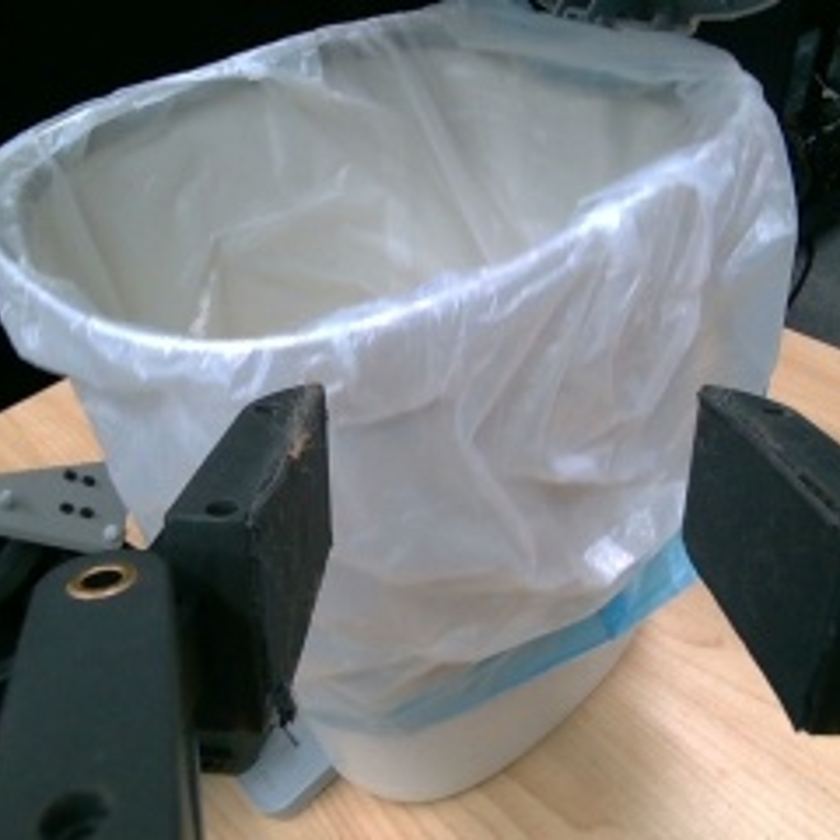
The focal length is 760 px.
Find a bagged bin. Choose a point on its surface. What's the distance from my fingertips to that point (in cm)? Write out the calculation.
Where the fingertips would meet: at (506, 464), depth ≈ 11.2 cm
Bagged bin: at (439, 211), depth ≈ 33.1 cm
Ahead = object depth - fingertip depth = 33.1 - 11.2 = 21.9 cm
Right of the fingertips ≈ -1.2 cm
Down from the fingertips ≈ -9.7 cm
Straight-line distance = √(ahead² + right² + down²) = √(21.9² + (-1.2)² + (-9.7)²) = 24.0 cm
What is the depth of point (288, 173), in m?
0.307
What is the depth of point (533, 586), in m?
0.193
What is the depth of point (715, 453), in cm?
9.5
